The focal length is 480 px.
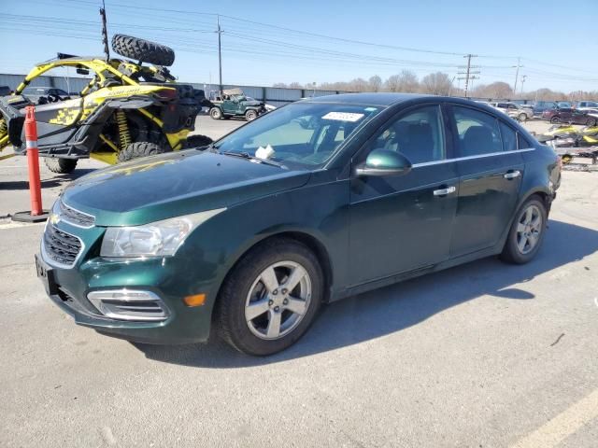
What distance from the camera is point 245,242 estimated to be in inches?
105

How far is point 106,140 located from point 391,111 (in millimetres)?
5909

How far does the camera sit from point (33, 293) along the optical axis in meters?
3.79

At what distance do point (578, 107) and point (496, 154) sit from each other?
143 feet

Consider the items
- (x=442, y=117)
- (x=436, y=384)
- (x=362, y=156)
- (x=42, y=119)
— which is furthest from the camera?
(x=42, y=119)

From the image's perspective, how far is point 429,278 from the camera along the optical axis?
14.3ft

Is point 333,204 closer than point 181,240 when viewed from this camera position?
No

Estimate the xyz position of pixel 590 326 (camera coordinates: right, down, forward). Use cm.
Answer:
(216, 76, 355)

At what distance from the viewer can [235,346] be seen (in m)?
2.83

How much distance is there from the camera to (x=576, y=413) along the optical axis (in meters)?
2.52

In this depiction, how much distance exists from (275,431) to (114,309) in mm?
1077

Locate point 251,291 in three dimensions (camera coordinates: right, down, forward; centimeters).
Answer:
(-28, 40, 281)

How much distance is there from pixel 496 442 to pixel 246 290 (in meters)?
1.48

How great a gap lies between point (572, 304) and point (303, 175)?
2583 mm

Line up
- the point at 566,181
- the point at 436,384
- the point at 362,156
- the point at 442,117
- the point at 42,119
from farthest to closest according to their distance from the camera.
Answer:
the point at 566,181 > the point at 42,119 > the point at 442,117 > the point at 362,156 > the point at 436,384

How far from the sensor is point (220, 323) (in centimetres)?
277

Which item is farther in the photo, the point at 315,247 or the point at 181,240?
the point at 315,247

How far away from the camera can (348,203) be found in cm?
312

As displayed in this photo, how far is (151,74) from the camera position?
826cm

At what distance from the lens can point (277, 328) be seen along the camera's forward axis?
2.96 m

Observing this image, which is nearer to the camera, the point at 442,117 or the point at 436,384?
the point at 436,384

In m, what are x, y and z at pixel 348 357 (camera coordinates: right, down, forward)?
(0.31, 0.84, 2.99)

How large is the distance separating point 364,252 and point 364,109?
1.13 meters
